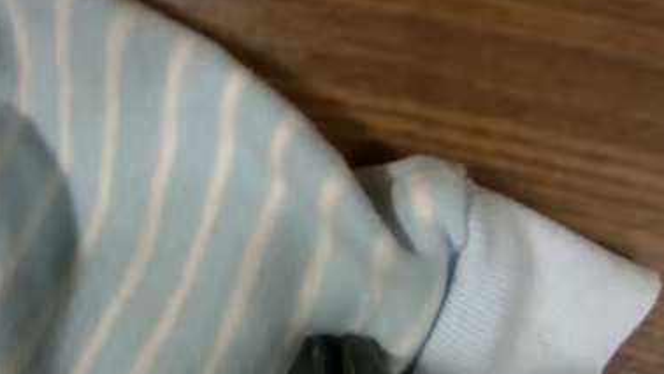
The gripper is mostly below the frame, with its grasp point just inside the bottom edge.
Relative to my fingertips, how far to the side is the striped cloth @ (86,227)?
Left by 46 millimetres
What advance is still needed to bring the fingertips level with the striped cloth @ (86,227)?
13 millimetres
